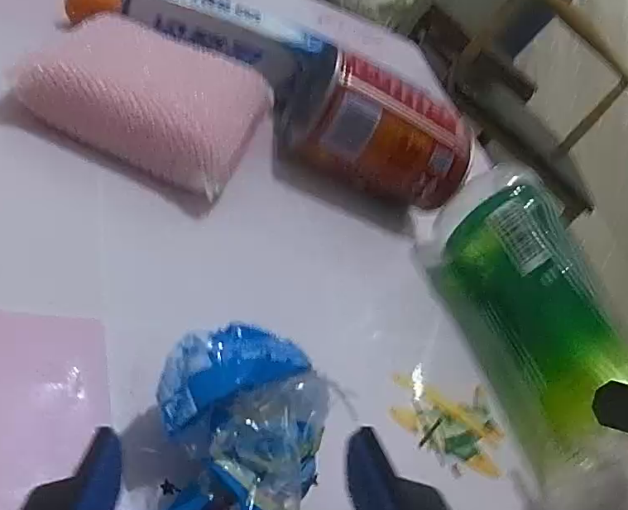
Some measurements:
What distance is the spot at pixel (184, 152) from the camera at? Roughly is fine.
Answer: It's about 8 inches away.
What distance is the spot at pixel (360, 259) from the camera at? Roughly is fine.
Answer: It's about 10 inches away.
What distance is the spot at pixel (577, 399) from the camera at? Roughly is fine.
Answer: It's about 8 inches away.
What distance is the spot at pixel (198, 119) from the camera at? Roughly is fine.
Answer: It's about 8 inches away.
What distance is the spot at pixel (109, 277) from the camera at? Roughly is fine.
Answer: It's about 6 inches away.
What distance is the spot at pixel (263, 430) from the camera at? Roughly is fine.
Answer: It's about 4 inches away.
